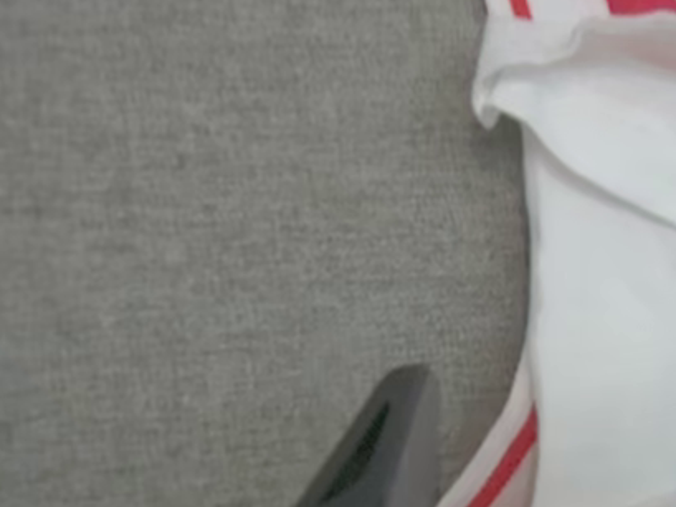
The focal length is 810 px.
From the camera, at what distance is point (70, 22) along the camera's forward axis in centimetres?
16.2

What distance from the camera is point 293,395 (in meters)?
0.146

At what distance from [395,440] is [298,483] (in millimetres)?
48

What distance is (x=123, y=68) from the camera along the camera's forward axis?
0.160 m

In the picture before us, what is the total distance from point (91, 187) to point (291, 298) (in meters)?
0.036

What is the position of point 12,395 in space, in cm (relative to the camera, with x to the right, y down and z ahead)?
(-4.9, 2.3, 14.8)

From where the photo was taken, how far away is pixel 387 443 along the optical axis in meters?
0.099

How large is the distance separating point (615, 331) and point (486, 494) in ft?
0.112

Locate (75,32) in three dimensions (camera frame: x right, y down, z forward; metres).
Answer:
(-0.042, -0.037, 0.161)

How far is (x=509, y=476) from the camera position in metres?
0.128

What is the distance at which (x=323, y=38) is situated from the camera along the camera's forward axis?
0.525 ft

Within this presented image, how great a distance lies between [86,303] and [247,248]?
0.026 metres

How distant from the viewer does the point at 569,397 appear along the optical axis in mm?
124

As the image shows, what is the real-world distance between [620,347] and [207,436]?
70mm

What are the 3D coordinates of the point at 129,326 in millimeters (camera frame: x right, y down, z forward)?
(-32, 12, 150)

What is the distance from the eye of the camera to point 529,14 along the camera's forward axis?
15.3 cm

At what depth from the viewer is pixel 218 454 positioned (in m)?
0.145

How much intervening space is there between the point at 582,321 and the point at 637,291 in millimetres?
11
